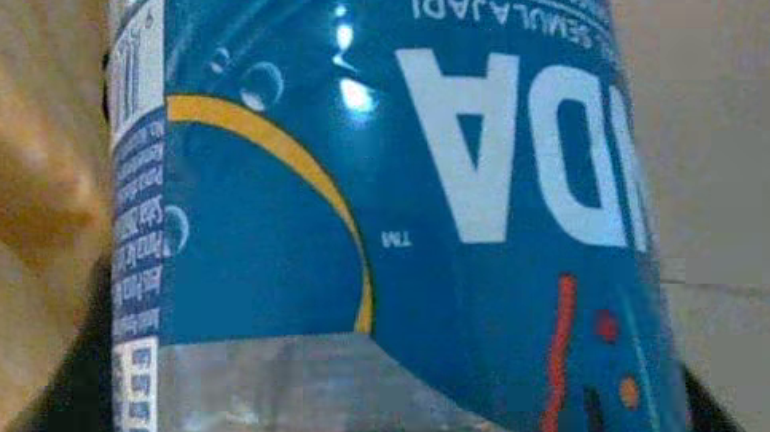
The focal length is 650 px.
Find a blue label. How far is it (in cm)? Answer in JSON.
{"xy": [378, 121], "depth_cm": 5.9}
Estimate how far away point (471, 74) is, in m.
0.060
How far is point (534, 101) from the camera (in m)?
0.061
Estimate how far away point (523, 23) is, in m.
0.063
